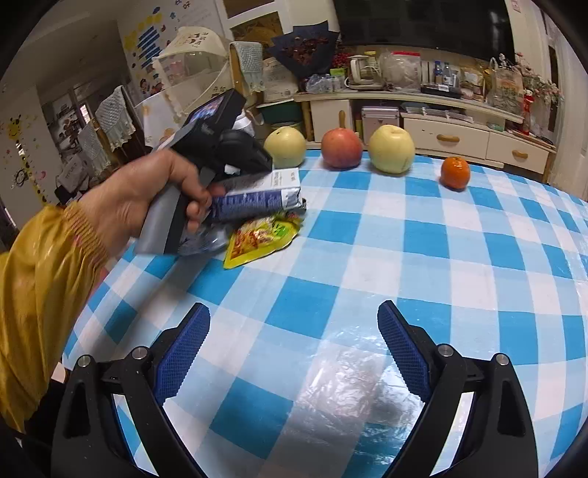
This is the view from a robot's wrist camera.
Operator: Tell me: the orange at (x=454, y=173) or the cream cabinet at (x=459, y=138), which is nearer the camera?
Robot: Closer: the orange
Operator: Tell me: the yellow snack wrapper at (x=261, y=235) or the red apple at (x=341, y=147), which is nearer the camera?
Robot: Closer: the yellow snack wrapper
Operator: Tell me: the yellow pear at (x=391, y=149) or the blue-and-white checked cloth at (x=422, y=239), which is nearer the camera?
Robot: Closer: the blue-and-white checked cloth
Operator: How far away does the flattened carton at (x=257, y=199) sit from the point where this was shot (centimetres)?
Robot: 25.0 cm from the camera.
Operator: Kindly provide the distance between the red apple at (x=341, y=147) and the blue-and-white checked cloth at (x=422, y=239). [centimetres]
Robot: I get 20.2 cm.
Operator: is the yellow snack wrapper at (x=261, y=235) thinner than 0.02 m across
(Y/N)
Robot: N
